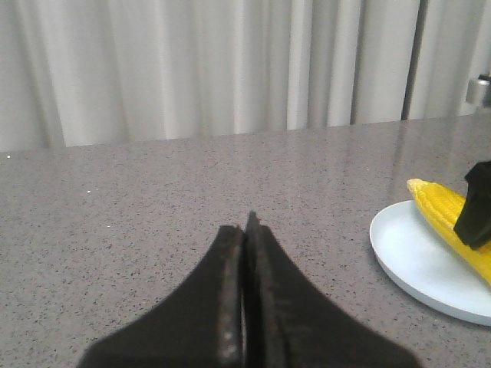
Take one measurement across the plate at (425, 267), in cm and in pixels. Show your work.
Real span ≈ 14.7 cm
Edge pixels: (378, 213), (476, 323)
Span in pixels = √((476 − 378)² + (323 − 213)²) = 147 px
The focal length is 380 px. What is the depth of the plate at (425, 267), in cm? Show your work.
Depth = focal length × real span ÷ span in pixels = 380 × 14.7 ÷ 147 = 38.0 cm
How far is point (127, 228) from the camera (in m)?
0.453
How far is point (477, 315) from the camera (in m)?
0.302
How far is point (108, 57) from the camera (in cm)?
65.8
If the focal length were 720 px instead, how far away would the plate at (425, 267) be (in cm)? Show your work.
Depth = focal length × real span ÷ span in pixels = 720 × 14.7 ÷ 147 = 72.0 cm
